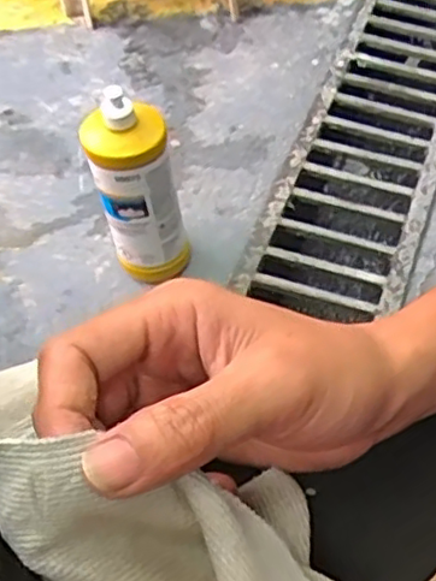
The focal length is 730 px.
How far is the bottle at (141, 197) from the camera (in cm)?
79.0
